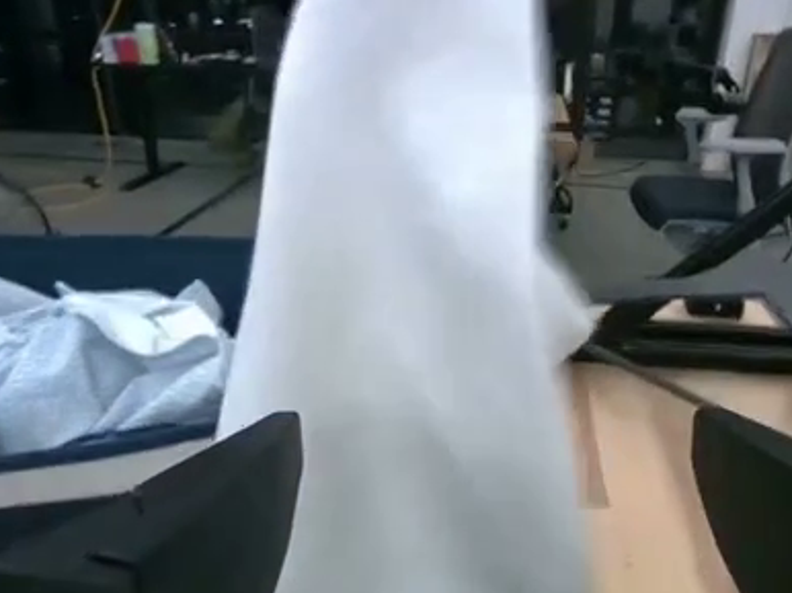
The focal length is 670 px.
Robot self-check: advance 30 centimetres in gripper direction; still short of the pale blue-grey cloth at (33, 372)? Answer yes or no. no
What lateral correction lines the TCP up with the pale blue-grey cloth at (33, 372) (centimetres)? left 23.3 centimetres
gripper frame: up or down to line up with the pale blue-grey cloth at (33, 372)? down
